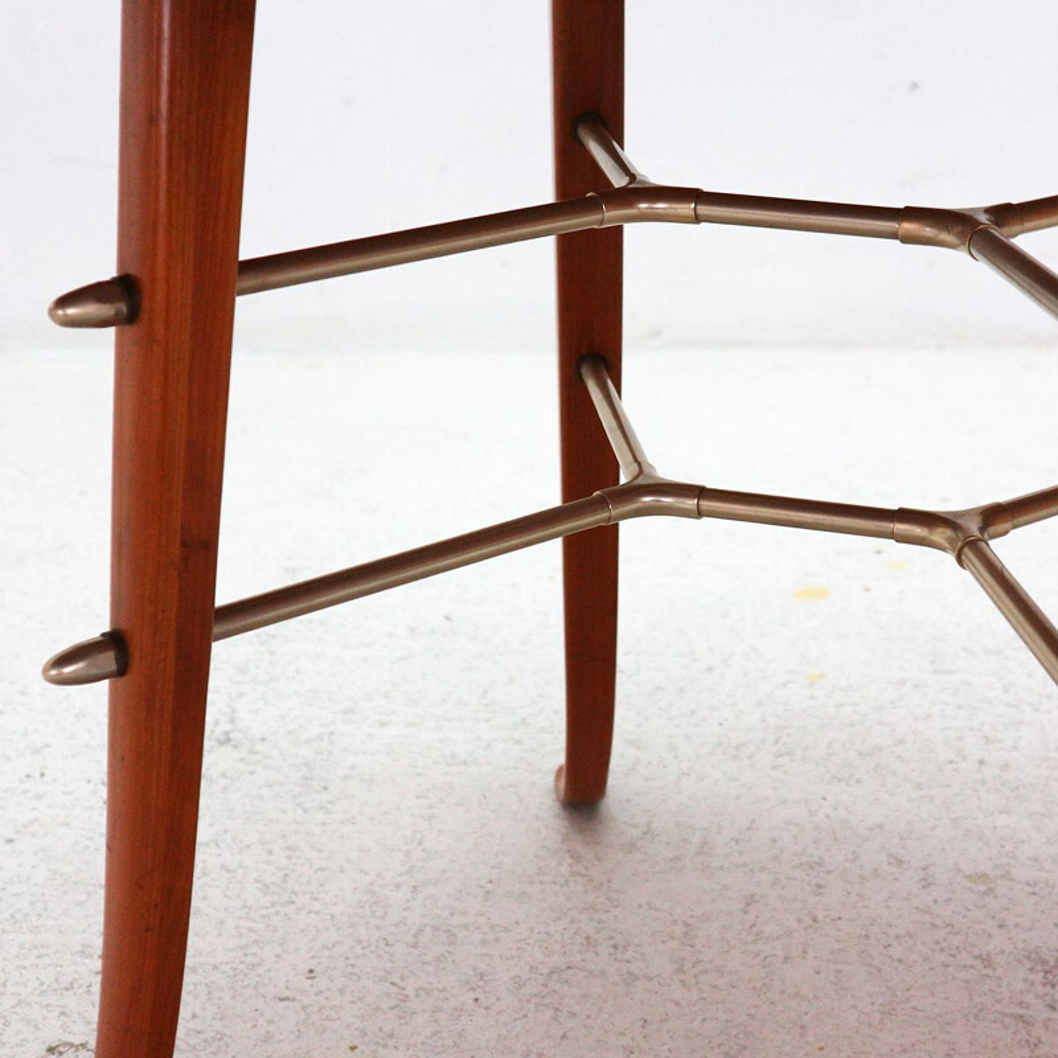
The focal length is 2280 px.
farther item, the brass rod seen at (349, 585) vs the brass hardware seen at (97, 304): The brass rod
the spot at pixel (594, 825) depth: 45.6 inches
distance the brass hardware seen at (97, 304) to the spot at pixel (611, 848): 18.9 inches
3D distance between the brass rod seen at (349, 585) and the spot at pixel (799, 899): 12.6 inches
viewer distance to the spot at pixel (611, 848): 44.8 inches
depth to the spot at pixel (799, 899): 42.8 inches
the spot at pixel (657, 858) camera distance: 44.4 inches
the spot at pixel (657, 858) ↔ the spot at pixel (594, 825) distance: 1.8 inches
